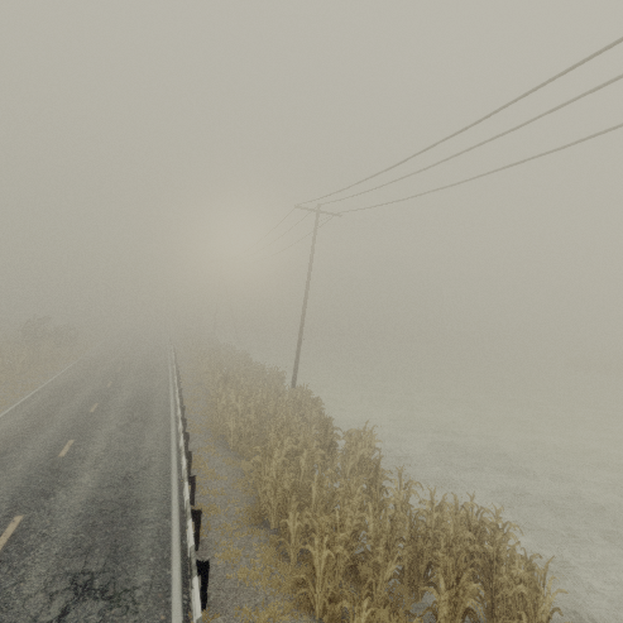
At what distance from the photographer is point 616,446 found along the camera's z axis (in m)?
21.4

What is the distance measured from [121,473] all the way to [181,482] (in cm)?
193

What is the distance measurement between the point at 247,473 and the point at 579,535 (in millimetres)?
10408

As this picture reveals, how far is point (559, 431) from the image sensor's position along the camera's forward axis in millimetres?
23989

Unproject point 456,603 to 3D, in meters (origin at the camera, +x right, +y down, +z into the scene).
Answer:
(2.63, 5.20, 7.54)

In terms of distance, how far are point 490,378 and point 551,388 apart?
606 centimetres

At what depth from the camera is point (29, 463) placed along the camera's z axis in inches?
564

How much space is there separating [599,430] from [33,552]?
28.5 m

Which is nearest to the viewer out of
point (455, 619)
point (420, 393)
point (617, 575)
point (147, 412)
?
point (455, 619)

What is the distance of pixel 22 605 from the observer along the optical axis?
8.09 metres

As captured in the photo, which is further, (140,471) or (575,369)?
(575,369)

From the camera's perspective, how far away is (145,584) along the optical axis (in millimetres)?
8840

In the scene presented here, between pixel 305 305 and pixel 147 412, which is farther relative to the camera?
pixel 305 305

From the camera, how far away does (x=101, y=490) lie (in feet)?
41.4

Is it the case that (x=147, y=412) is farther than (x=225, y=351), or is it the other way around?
(x=225, y=351)

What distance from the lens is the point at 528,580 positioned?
7481 mm

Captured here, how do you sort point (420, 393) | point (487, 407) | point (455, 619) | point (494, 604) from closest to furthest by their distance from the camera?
1. point (455, 619)
2. point (494, 604)
3. point (487, 407)
4. point (420, 393)

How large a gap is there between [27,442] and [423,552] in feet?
48.3

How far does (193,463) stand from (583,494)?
14.4 m

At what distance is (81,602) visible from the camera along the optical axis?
8.25m
